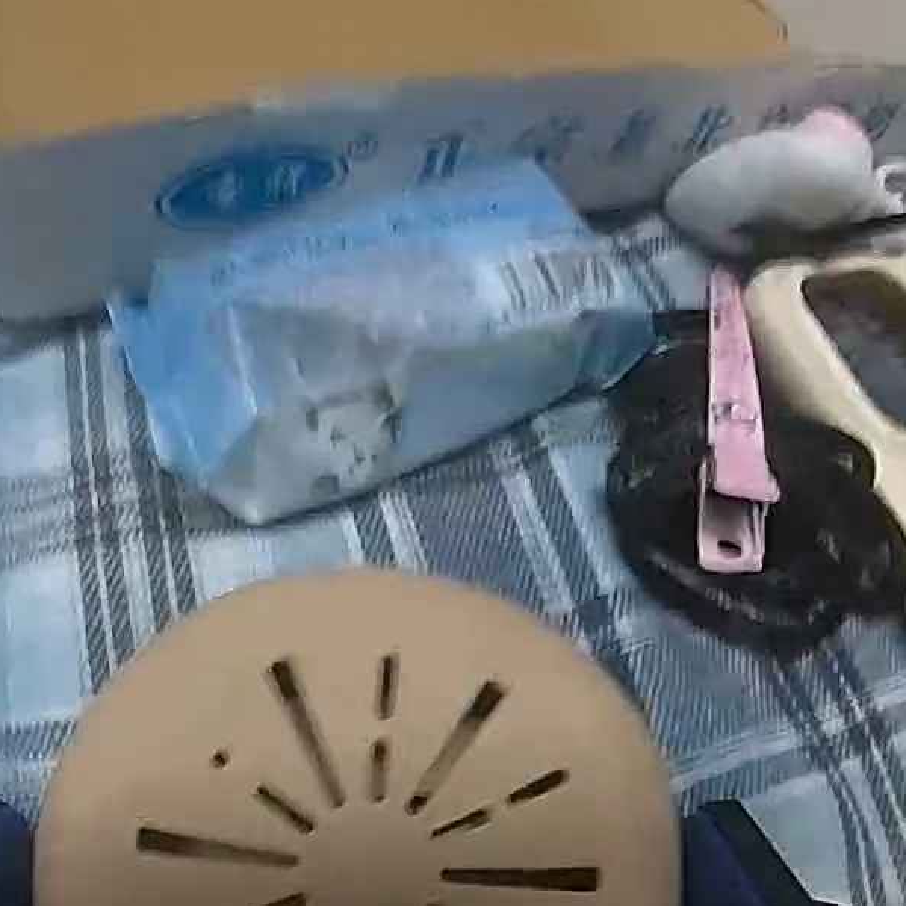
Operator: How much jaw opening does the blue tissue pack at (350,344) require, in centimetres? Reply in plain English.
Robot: The breadth of the blue tissue pack at (350,344) is about 4.3 cm.
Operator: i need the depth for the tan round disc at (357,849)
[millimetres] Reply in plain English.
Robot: From where the picture was taken, the tan round disc at (357,849) is about 105 mm away.
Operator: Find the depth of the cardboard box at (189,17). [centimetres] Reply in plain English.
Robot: The z-distance from the camera to the cardboard box at (189,17) is 20.0 cm.
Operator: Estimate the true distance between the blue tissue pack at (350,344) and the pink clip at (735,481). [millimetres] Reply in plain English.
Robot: The direct distance between the blue tissue pack at (350,344) and the pink clip at (735,481) works out to 57 mm.
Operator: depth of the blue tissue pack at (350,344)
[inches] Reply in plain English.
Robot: Looking through the camera, the blue tissue pack at (350,344) is about 5.0 in away.
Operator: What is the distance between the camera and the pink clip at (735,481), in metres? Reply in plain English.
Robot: From where the picture was taken, the pink clip at (735,481) is about 0.119 m away.
